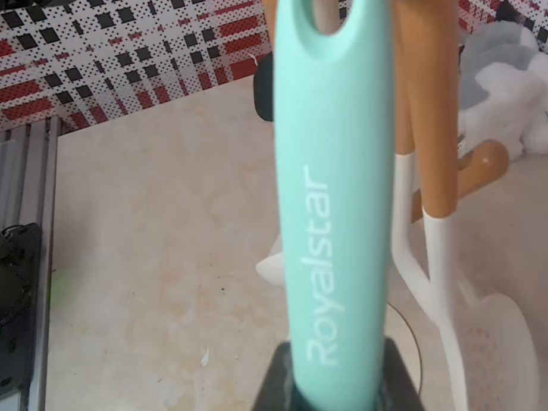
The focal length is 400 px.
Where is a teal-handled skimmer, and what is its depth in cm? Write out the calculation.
Pixel: (334, 113)
Edge pixels: (279, 206), (391, 203)
Size in pixels = √((391 − 279)² + (206 − 203)²) = 112 px
Real size ≈ 2.1 cm
Distance from the camera = focal length × real size ÷ size in pixels = 400 × 2.1 ÷ 112 = 7.5 cm
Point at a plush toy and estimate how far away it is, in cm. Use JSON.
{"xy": [516, 85], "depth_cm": 49.3}
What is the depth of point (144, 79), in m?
0.71
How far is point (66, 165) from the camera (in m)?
0.61
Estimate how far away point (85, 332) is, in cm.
44.7
